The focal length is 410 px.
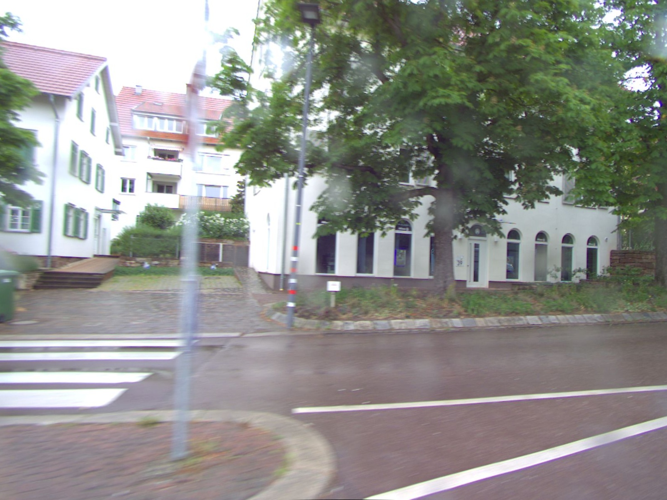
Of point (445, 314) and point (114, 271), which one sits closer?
point (445, 314)

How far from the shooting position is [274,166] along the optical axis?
383 inches

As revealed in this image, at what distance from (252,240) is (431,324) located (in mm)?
14358

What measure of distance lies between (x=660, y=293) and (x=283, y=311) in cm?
1083

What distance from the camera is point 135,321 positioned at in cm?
869

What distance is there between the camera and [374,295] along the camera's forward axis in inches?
386

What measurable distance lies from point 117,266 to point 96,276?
2387mm

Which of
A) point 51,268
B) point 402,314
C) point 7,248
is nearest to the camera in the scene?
point 402,314

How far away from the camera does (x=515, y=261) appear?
19567 mm

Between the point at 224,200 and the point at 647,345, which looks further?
the point at 224,200

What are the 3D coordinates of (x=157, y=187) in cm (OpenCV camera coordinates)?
(-1609, -552, 3820)

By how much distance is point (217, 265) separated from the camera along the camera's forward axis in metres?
20.5

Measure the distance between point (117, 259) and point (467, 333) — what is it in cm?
1652

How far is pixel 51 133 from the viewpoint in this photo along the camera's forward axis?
1752cm

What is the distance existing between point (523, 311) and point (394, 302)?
3058 mm

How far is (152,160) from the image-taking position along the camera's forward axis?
32949 mm

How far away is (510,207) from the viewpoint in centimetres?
1945

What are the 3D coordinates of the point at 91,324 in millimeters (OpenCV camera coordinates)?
(-4973, 1469, 8588)

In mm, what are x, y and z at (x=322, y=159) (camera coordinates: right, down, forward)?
(-267, -2212, 10461)

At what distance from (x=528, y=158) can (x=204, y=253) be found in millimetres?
16576

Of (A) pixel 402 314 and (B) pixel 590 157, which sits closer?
(A) pixel 402 314

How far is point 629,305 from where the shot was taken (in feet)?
34.7

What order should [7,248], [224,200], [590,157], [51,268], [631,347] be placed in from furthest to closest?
[224,200] > [51,268] > [7,248] > [590,157] > [631,347]
